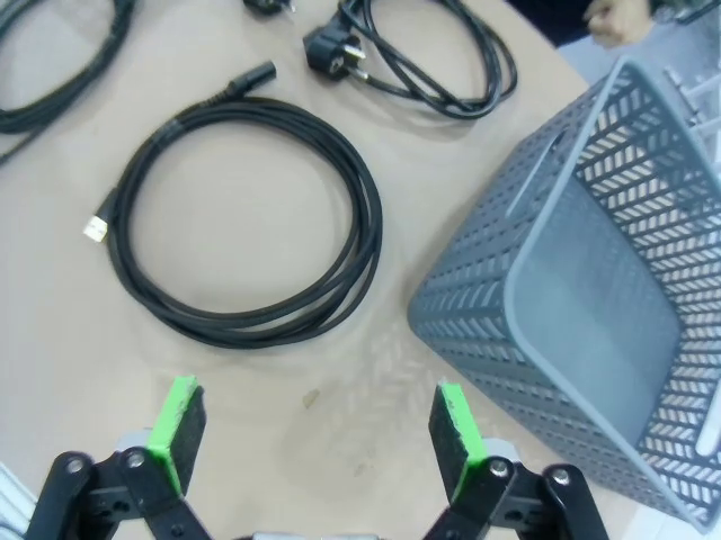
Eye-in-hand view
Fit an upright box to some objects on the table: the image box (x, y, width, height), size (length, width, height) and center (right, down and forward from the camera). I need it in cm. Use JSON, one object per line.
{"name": "black power cord", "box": [86, 62, 296, 287], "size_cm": [16.9, 16.0, 1.8], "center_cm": [-6.8, -3.0, 23.9]}

